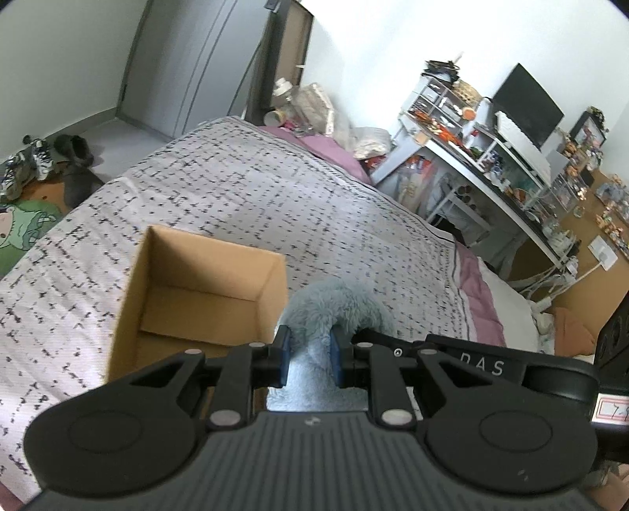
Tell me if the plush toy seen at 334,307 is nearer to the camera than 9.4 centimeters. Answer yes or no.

no

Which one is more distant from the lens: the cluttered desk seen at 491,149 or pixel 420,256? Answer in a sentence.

The cluttered desk seen at 491,149 is farther.

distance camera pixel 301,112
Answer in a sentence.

It's about 92.2 centimeters away.

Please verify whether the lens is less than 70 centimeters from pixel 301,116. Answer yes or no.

no

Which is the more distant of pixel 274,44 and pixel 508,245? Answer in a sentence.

That's pixel 508,245.

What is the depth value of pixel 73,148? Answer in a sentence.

Its depth is about 89.2 centimeters.

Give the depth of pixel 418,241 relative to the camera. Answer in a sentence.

I'd estimate 70.8 centimeters.

